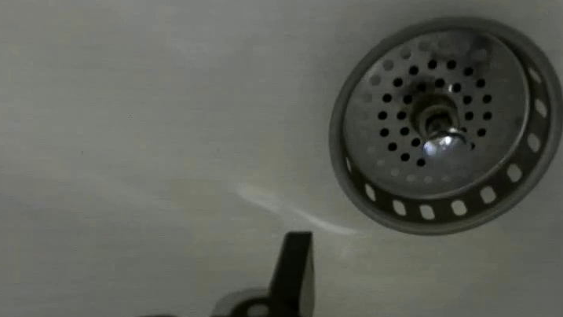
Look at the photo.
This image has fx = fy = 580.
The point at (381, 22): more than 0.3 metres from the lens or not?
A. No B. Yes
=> A
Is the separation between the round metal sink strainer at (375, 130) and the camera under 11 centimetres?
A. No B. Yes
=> A
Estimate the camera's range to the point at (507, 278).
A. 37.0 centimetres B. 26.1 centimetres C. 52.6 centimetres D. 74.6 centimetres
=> B
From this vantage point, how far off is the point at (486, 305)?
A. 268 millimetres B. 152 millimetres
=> A
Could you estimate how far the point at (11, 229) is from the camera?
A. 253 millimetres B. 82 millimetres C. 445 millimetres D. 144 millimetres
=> A
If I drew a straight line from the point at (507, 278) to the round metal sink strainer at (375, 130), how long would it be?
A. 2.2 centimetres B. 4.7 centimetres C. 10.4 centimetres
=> C
